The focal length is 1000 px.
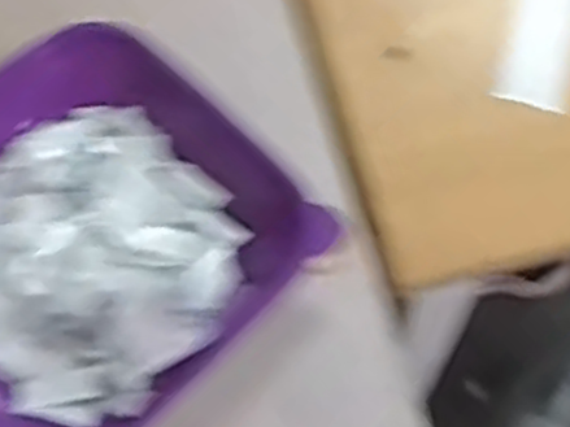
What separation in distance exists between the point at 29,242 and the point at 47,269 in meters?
0.02

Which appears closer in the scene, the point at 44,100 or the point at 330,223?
the point at 330,223

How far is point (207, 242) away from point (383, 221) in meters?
0.10

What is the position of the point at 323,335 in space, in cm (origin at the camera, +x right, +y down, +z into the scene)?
(2.0, 6.0, 49.9)

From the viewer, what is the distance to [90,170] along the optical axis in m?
0.52

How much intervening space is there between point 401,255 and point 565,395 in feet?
1.22

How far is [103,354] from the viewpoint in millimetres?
480

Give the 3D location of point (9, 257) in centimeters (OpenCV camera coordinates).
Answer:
(-13.1, 2.1, 49.3)

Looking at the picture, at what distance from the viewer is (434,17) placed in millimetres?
584

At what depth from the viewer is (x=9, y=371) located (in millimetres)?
479

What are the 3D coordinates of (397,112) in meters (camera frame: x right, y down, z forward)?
(0.063, -0.057, 0.554)

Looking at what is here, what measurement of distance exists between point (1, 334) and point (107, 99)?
135 mm

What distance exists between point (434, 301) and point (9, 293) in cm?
20.9

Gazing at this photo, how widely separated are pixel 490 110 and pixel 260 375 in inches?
7.66

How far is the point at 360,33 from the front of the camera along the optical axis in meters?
0.58

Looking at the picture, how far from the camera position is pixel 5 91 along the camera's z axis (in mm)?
510

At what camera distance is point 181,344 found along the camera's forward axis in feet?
1.47

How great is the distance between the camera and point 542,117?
54.4 centimetres

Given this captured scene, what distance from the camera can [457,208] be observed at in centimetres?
52.3
